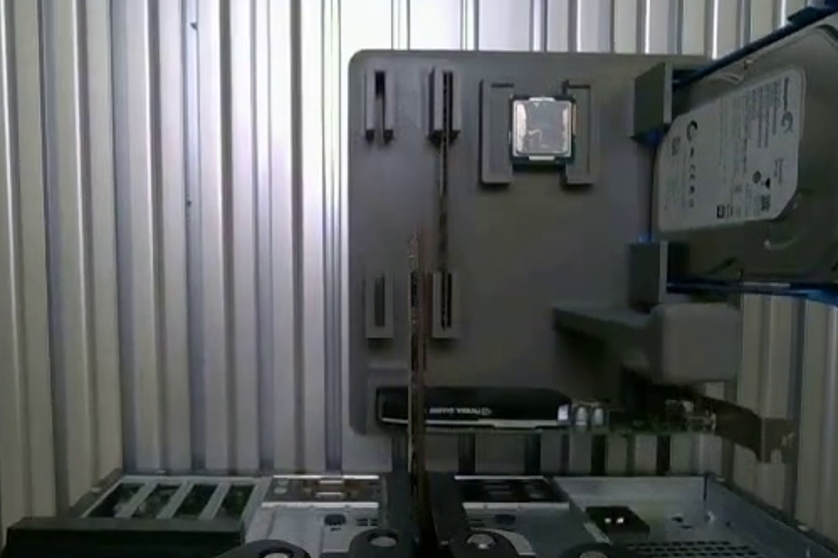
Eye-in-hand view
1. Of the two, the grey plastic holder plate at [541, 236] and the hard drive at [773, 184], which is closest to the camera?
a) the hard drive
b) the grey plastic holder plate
a) the hard drive
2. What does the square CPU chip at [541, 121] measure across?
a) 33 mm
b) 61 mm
a) 33 mm
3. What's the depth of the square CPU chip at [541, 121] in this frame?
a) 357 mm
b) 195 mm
a) 357 mm
